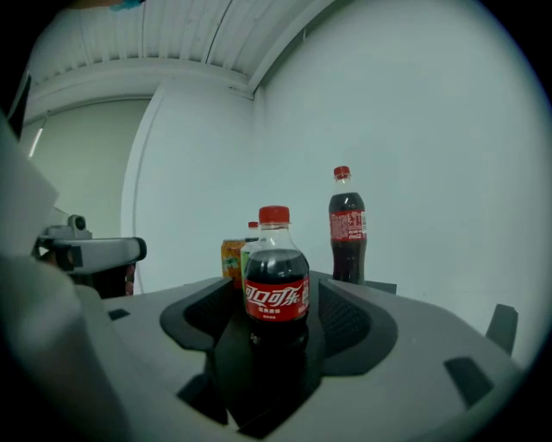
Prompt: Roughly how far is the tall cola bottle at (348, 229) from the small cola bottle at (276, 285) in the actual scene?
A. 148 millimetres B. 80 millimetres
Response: A. 148 millimetres

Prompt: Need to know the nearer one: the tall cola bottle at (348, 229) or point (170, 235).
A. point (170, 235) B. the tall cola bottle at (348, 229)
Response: B. the tall cola bottle at (348, 229)

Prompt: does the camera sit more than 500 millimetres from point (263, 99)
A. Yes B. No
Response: A. Yes

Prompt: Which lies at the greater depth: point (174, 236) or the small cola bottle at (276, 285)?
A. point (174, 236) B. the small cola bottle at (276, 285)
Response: A. point (174, 236)

